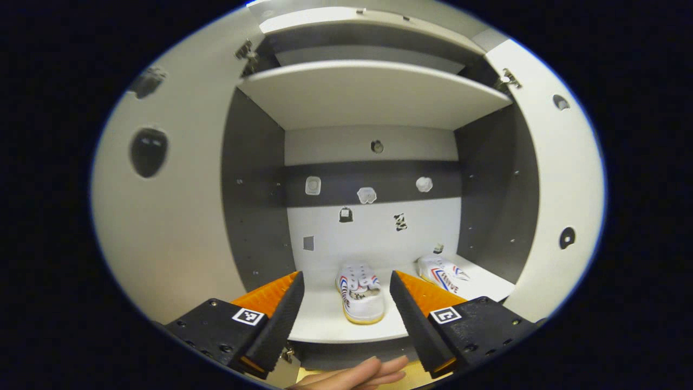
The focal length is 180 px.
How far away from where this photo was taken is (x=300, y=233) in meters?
0.39

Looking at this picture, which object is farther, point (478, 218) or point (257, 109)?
point (478, 218)

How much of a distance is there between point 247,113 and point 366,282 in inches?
14.77

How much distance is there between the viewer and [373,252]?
40.0 cm

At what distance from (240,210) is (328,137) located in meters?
0.27

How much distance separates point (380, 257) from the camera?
40.2cm

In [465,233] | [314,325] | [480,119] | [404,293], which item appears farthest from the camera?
[465,233]

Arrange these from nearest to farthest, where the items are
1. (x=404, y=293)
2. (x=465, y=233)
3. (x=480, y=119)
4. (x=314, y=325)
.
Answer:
(x=404, y=293)
(x=314, y=325)
(x=480, y=119)
(x=465, y=233)

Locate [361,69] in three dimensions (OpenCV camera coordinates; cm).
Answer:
(2.2, -20.3, 18.1)

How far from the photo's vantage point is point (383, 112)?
328 millimetres

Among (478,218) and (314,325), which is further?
(478,218)

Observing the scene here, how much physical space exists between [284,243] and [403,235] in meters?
0.28

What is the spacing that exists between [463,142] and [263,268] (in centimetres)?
55.2

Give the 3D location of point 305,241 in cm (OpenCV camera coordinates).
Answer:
(-9.8, 12.2, 39.0)

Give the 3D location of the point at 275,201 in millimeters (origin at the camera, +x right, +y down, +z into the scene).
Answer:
(-139, 11, 318)

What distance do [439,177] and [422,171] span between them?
0.178ft

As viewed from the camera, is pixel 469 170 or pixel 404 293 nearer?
pixel 404 293

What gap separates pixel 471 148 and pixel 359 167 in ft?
0.98

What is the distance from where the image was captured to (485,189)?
0.31m

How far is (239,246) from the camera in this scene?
175 mm

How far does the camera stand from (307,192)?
14.96 inches

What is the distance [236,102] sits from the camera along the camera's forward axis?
166mm

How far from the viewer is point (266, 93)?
214mm
